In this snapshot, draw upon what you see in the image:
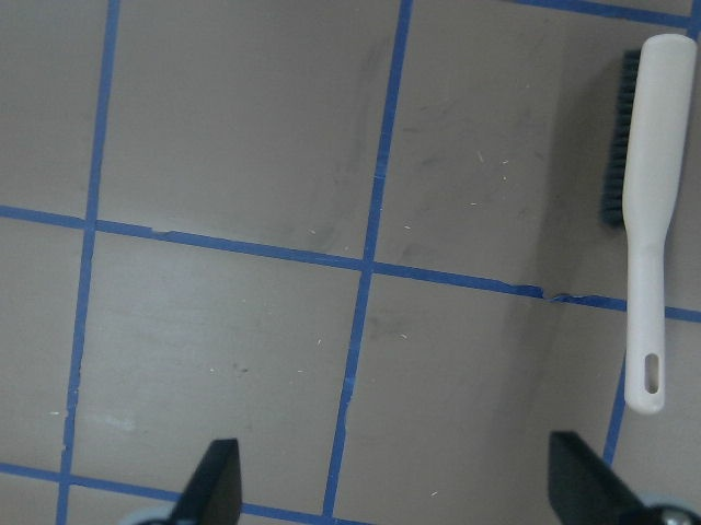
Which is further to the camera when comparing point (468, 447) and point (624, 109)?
point (468, 447)

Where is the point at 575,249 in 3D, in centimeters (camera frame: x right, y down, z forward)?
(19.0, -1.2, 43.2)

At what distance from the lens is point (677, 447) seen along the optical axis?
44.7 cm

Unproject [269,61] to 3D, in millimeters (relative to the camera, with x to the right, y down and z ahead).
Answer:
(-69, -170, 425)

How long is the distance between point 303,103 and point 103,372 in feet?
0.981

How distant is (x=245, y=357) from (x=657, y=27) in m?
0.441

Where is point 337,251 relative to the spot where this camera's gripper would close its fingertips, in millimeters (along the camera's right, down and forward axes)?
(-24, -69, 279)

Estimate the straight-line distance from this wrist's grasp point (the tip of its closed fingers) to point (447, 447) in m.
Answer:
0.321

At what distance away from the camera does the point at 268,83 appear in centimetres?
42.7

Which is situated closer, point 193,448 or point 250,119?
point 250,119

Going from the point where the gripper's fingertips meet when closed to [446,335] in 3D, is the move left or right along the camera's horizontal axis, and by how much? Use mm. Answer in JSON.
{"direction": "right", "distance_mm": 70}

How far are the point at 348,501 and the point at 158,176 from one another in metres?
0.336

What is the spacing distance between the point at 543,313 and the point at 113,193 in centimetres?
38.7

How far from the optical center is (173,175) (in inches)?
17.22

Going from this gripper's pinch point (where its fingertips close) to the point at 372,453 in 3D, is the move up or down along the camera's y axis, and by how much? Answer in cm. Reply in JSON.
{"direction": "down", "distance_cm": 11.3}

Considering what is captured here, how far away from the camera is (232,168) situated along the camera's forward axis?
43.5cm

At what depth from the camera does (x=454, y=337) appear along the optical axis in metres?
0.444

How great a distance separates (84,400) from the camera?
462 mm

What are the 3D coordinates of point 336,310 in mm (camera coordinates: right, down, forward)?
(-13, 40, 445)

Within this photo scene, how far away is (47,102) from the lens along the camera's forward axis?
17.06 inches

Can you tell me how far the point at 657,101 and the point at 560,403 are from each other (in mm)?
256

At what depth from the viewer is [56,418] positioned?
0.465 metres

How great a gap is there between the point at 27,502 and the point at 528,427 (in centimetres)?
47.0

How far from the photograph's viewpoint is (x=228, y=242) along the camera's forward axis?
0.442 metres

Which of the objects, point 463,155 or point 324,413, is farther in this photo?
point 324,413
